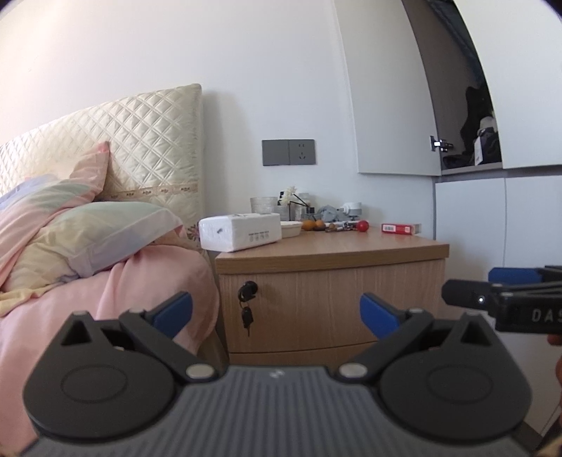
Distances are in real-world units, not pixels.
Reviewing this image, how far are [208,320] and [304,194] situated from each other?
1.586ft

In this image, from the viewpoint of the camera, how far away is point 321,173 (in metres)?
0.841

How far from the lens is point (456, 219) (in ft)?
2.466

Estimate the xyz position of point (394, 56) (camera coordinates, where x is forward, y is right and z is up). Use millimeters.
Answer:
(775, 459, 702)

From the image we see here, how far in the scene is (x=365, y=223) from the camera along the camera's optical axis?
24.92 inches

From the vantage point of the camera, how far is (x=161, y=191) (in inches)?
26.24

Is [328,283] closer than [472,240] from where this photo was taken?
Yes

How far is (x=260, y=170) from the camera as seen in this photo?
0.827 m

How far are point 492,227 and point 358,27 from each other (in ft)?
2.889

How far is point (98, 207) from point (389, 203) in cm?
87.2

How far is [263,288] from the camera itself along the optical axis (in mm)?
396

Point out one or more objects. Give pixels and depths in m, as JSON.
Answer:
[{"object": "red box", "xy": [400, 229], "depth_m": 0.548}, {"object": "key", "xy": [247, 318], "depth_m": 0.378}, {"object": "red ball", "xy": [363, 226], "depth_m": 0.631}, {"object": "white wardrobe", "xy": [492, 218], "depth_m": 0.570}, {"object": "wooden nightstand", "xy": [330, 253], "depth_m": 0.390}, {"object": "white tissue pack", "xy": [241, 232], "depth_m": 0.435}]

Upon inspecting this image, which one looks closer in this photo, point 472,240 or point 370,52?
point 472,240

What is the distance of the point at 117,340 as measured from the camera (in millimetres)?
76

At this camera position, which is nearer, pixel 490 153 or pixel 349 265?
pixel 349 265

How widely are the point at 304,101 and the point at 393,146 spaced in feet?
1.148

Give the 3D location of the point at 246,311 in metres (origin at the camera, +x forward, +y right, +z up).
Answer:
(0.375, -0.048, -0.116)

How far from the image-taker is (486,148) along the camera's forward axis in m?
0.614
